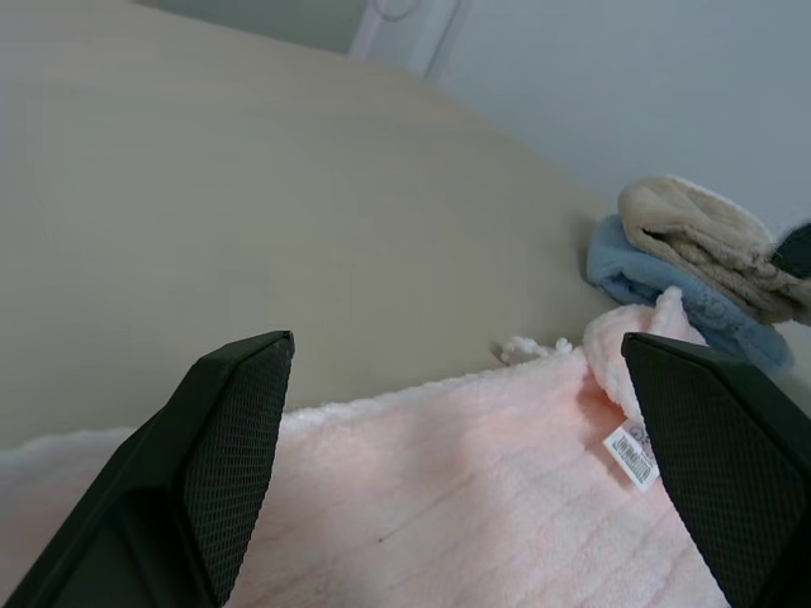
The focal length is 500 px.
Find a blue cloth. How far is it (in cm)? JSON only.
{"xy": [624, 271], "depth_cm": 35.9}
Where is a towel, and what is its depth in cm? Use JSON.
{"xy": [686, 224], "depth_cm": 34.7}
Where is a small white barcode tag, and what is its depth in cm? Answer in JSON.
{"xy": [629, 442], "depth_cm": 20.6}
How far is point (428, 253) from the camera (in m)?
0.300
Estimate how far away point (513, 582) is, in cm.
14.4
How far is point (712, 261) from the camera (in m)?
0.351
